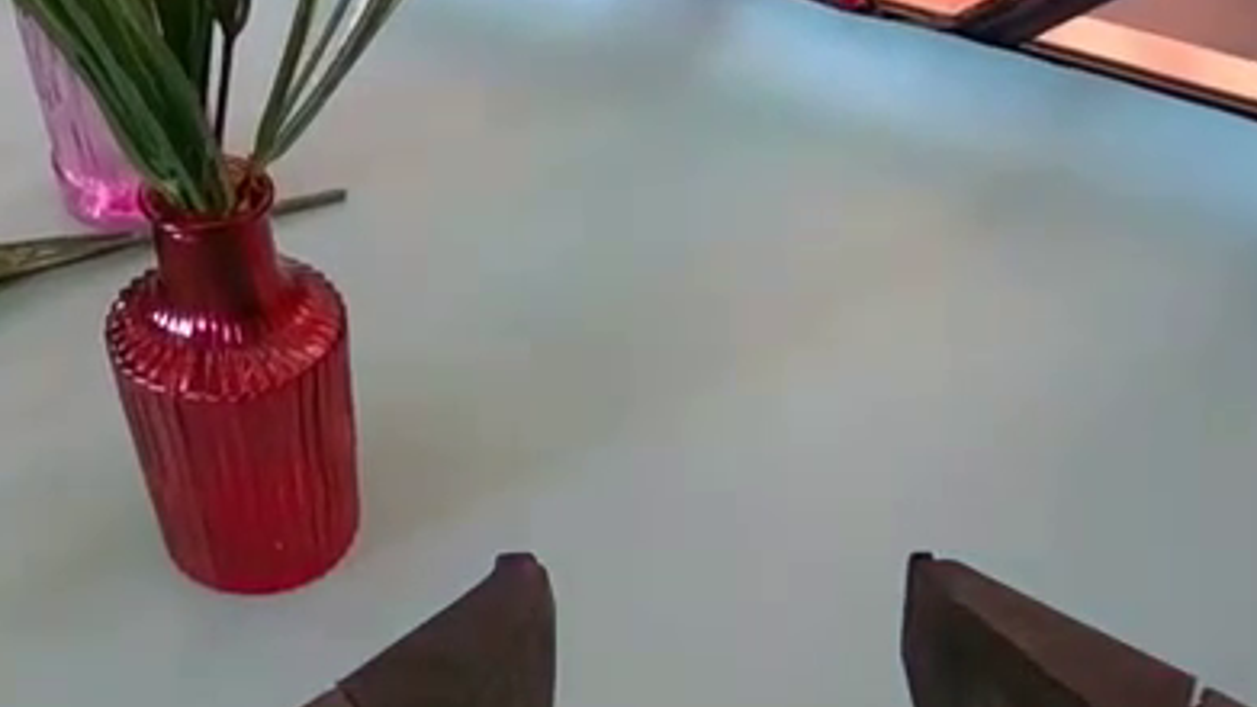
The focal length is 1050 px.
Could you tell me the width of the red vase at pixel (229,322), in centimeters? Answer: Looks like 5.5 cm.
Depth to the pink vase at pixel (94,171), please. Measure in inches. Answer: I'd say 15.6 in.
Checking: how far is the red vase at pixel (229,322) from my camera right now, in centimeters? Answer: Approximately 25.4 cm.
